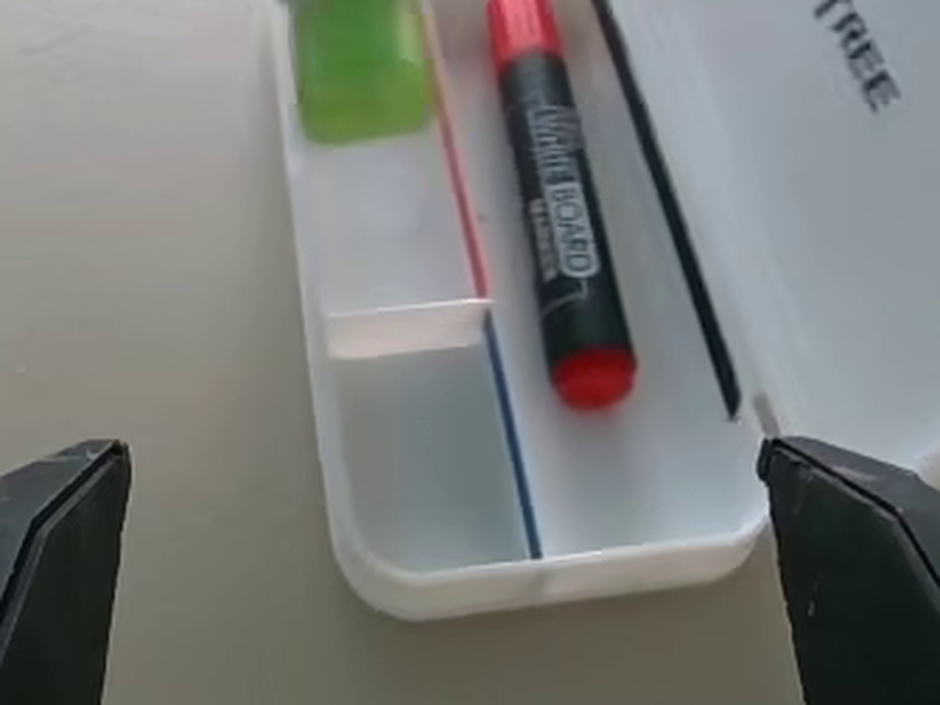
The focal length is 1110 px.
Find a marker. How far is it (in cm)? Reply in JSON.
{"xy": [591, 362], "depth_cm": 22.8}
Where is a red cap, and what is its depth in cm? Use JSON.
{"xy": [524, 23], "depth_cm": 27.9}
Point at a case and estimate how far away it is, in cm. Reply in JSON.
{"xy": [896, 219], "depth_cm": 19.8}
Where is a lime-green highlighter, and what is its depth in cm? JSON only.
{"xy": [362, 65], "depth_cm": 20.8}
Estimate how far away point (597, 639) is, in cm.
21.6
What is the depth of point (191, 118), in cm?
28.6
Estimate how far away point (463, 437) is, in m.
0.230
